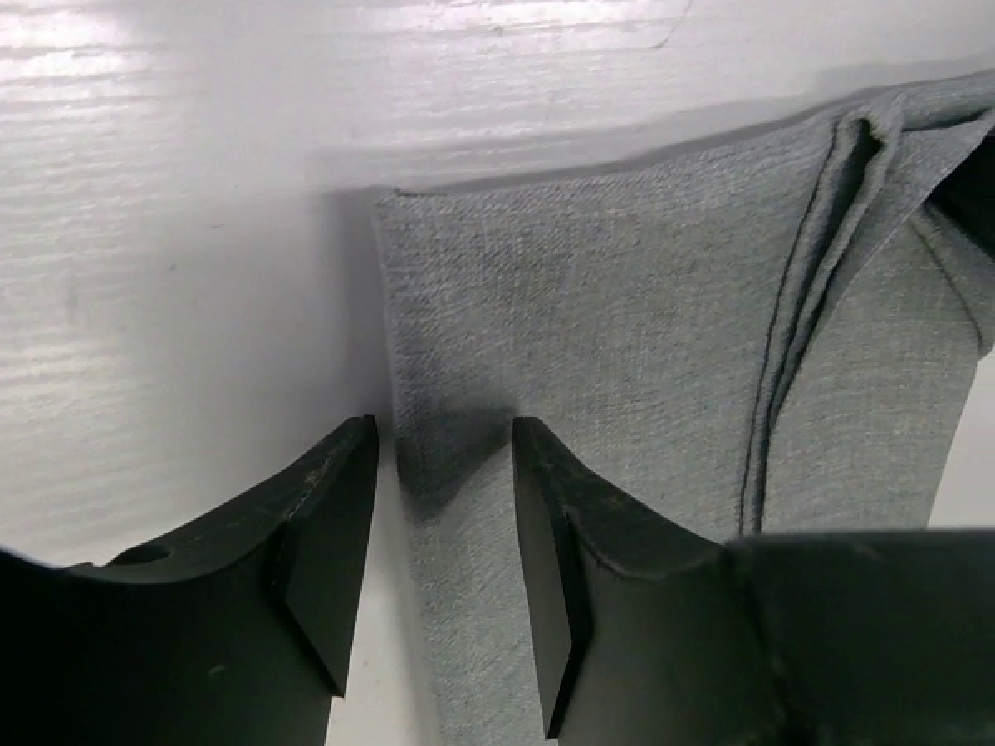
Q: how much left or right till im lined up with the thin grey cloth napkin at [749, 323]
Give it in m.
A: About 0.080 m to the right.
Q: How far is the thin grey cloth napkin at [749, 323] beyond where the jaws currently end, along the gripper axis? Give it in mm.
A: 32 mm ahead.
